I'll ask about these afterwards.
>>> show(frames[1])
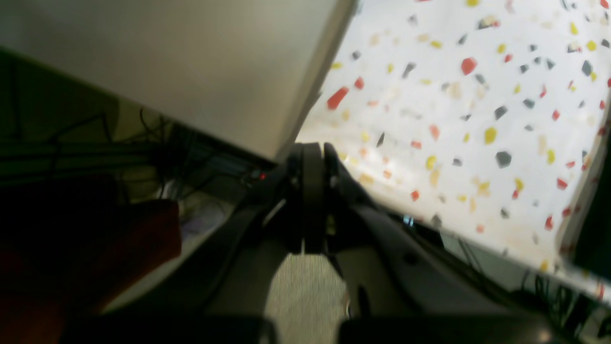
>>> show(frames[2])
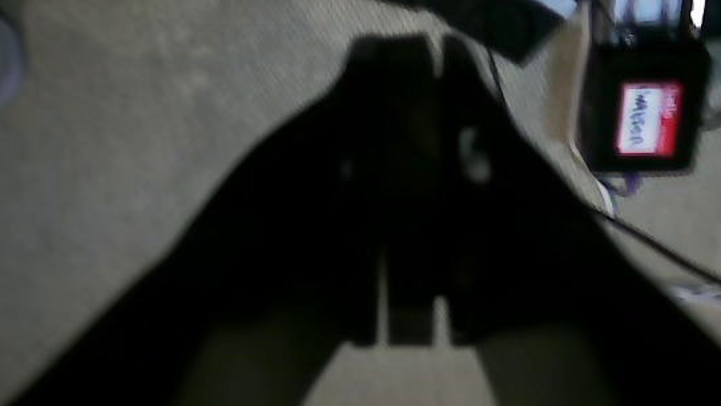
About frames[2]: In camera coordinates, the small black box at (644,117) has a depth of fifty-six centimetres.
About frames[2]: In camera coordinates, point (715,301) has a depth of eighty centimetres.
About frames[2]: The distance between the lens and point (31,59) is sixty-two centimetres.
